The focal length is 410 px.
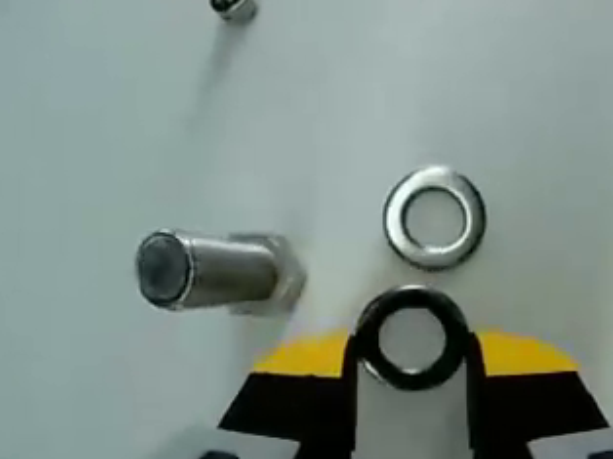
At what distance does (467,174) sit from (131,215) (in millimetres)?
147

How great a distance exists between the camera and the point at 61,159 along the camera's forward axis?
19.8cm

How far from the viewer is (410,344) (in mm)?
144

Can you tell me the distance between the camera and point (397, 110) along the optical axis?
15.3cm

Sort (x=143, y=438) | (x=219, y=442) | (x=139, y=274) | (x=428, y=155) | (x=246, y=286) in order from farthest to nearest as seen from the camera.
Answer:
1. (x=143, y=438)
2. (x=428, y=155)
3. (x=246, y=286)
4. (x=139, y=274)
5. (x=219, y=442)

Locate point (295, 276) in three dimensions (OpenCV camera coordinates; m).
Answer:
(-0.004, 0.017, 0.154)

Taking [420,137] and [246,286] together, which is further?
[420,137]

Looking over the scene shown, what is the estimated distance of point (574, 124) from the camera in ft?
0.440

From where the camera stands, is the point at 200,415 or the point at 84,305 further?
the point at 84,305

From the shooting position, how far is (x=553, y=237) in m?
0.134

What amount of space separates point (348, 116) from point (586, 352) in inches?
5.25

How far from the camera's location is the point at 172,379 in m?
0.169

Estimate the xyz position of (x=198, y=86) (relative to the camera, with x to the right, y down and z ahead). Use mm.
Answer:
(-52, -62, 178)

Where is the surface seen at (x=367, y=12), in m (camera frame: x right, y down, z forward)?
(0.024, -0.093, 0.160)

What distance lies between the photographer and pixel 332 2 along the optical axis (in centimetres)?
16.5

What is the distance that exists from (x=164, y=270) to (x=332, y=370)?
0.150ft

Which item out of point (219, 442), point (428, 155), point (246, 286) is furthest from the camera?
point (428, 155)

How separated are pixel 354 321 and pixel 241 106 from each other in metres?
0.099

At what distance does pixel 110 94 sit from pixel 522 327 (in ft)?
0.715

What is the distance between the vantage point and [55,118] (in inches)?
8.02

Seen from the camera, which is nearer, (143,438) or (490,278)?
(490,278)

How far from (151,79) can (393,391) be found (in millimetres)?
175

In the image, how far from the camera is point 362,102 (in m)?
0.157
